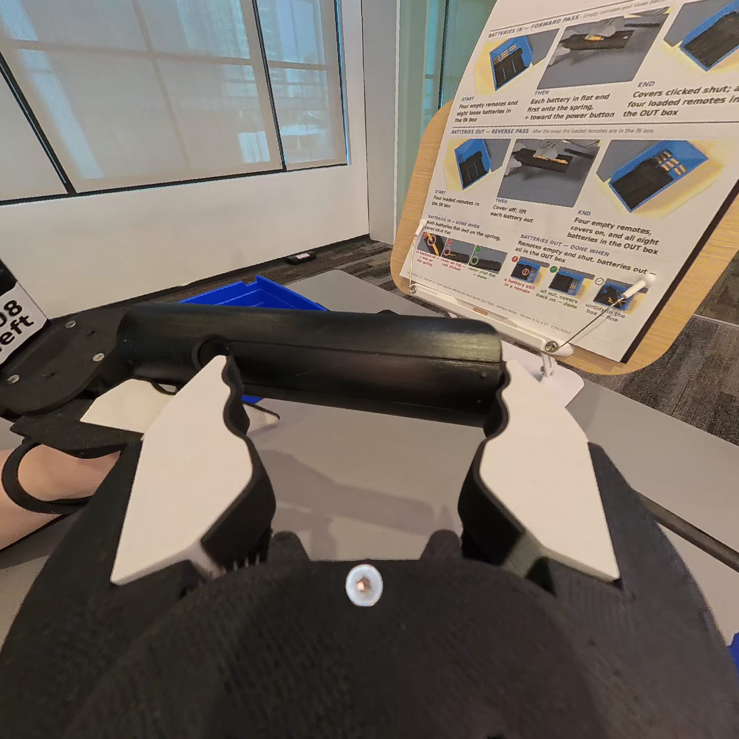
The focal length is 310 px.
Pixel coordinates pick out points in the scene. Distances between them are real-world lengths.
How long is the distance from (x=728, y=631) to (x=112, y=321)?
0.497 meters

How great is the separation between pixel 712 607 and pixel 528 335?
26.8 centimetres

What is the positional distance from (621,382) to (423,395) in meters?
1.865

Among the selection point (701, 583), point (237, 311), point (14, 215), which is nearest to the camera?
point (237, 311)

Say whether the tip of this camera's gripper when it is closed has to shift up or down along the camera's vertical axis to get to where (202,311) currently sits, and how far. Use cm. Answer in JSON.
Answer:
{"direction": "up", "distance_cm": 2.0}

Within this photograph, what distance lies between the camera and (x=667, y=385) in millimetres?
1494

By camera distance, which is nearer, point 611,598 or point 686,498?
point 611,598

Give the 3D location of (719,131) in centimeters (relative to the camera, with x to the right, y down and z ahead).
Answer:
(25.9, -17.6, 23.0)

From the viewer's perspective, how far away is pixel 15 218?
1868mm

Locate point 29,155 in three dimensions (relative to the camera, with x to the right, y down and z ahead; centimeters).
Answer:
(-201.9, -127.0, 183.9)

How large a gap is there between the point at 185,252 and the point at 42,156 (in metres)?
0.873

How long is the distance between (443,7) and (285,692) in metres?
4.810

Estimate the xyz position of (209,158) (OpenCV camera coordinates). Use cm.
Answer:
(-124.9, -165.2, 242.7)

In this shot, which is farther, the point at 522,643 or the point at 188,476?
the point at 188,476

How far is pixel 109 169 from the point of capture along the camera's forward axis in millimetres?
2088

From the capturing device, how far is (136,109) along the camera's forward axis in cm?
205.2

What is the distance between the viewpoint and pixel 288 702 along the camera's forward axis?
1.54 inches

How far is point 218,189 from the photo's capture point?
2.487m

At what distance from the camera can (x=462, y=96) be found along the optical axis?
1.199 feet

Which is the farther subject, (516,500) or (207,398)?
(207,398)

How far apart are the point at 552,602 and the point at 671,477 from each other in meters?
0.440

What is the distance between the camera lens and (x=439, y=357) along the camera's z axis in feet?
0.383

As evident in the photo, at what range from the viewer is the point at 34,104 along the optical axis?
1777mm

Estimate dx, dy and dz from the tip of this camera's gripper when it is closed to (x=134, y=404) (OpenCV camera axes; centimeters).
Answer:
(-11.5, 2.4, 0.7)

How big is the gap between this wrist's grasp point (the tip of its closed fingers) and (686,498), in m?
0.409

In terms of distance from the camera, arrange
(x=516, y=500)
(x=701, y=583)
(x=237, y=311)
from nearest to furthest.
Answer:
(x=516, y=500), (x=237, y=311), (x=701, y=583)

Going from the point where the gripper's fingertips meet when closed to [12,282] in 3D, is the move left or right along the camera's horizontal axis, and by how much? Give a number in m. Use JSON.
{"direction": "left", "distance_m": 0.181}
